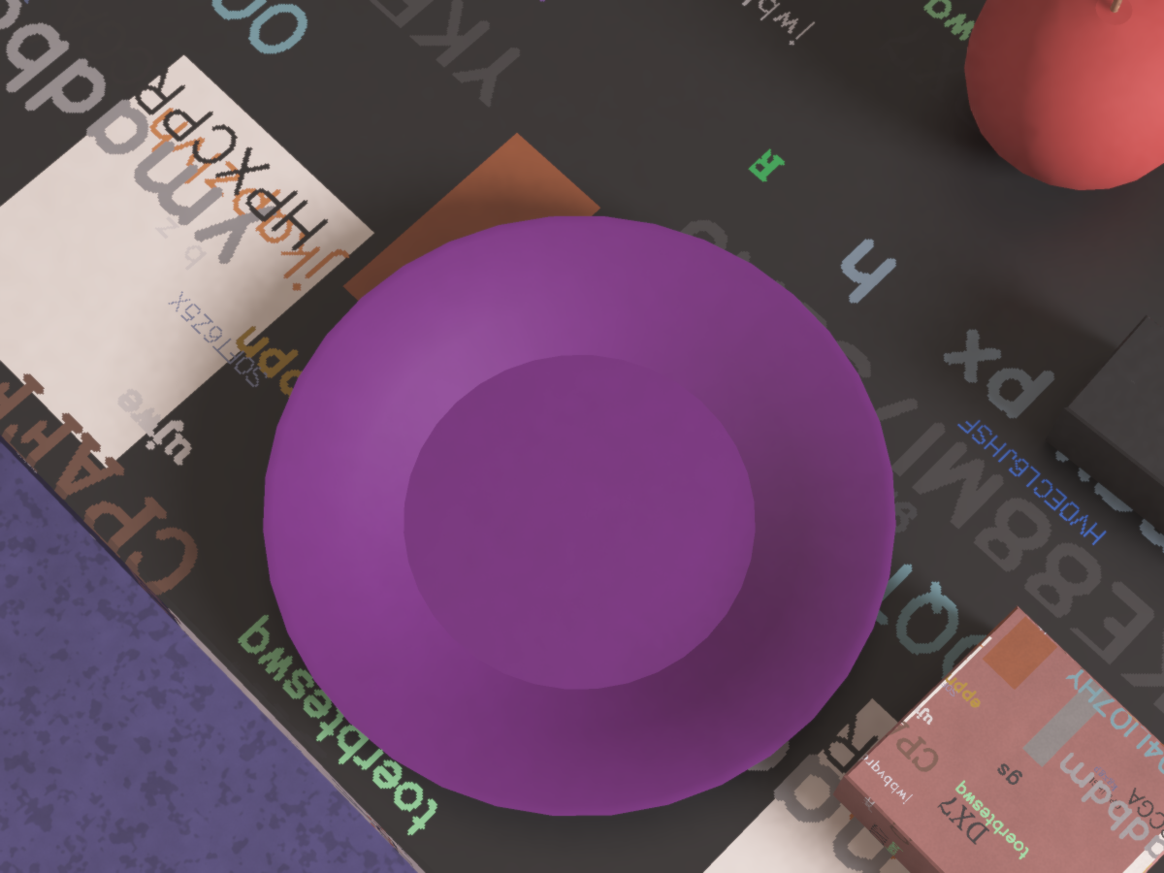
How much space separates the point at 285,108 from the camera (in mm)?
743

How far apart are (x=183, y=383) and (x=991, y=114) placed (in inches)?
10.83

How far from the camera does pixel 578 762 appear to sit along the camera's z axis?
0.651 m

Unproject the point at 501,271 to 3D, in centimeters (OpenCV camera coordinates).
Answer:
(-2.6, -5.4, 70.5)

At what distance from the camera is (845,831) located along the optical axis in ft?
2.160

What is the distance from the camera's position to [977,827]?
62.9cm

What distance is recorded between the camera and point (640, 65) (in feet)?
2.459

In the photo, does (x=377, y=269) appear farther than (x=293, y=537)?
Yes

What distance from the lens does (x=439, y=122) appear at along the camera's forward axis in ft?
2.433

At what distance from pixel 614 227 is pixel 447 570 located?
4.89 inches

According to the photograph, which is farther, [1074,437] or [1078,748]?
[1074,437]

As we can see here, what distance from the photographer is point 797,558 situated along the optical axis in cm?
67.8

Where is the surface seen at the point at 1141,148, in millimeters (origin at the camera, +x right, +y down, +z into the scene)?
(176, -91, 685)

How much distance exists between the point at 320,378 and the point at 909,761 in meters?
0.218

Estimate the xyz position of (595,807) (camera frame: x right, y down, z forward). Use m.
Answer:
(0.004, 0.109, 0.640)

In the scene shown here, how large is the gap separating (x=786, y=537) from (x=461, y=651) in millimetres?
108

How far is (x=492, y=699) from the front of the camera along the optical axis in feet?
2.178

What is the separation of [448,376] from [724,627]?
12.0 cm

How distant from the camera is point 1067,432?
0.685 m

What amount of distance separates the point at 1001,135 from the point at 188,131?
0.893 ft
